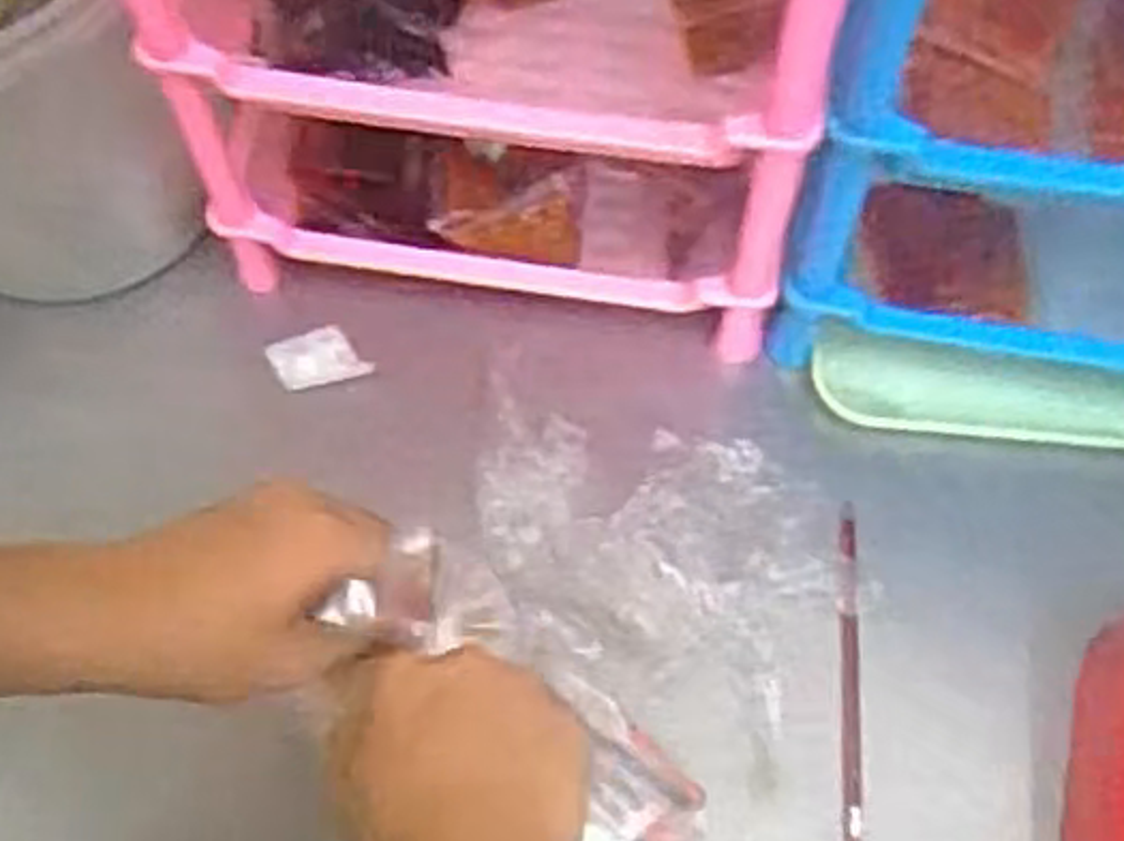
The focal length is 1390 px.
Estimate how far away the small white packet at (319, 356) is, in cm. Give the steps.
Endpoints: (275, 382), (368, 359)
True size ~ 5.2 cm
Size in pixels = sqrt((368 - 275)**2 + (382 - 359)**2) = 96 px
Distance = focal length * true size / size in pixels = 1390 * 5.2 / 96 = 75.3 cm
